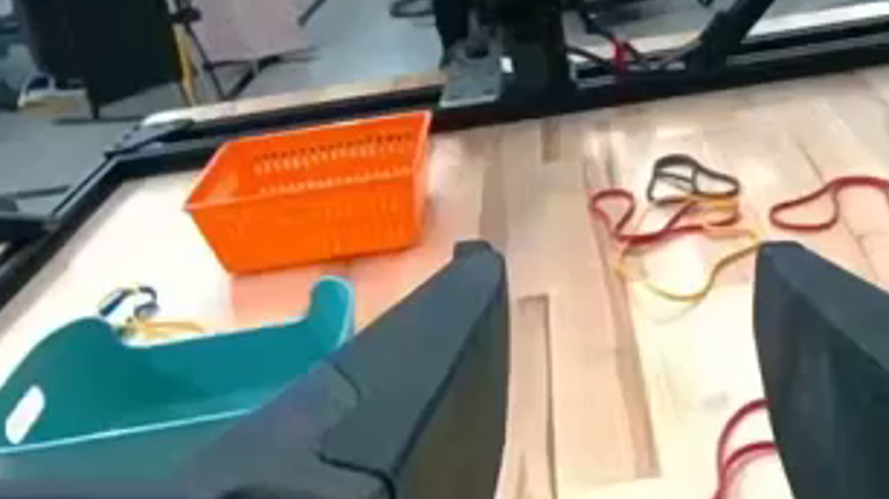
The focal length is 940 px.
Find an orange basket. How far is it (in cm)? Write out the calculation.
Pixel: (312, 192)
Endpoints: (190, 214), (426, 177)
Span in pixels = √((426 − 190)² + (214 − 177)²) = 239 px
True span ≈ 14.7 cm
Depth = focal length × true span ÷ span in pixels = 940 × 14.7 ÷ 239 = 57.8 cm
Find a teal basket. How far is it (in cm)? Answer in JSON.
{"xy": [106, 396], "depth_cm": 46.0}
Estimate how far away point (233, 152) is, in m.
0.670
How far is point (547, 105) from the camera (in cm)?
79.2
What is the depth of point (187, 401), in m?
0.467
